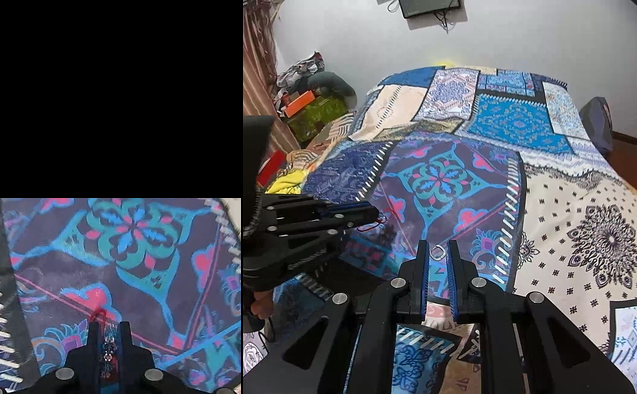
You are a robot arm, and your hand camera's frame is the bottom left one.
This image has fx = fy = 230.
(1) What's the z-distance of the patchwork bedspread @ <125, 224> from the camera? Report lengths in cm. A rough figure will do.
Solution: 17 centimeters.
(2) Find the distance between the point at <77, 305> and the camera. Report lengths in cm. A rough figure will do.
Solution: 15 centimeters.
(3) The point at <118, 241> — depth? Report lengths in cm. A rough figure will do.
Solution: 16 centimeters.
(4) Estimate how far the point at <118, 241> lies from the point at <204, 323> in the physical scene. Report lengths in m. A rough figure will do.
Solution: 0.09 meters.
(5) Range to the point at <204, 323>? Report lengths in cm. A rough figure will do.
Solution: 17 centimeters.
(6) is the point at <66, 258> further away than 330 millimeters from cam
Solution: No.
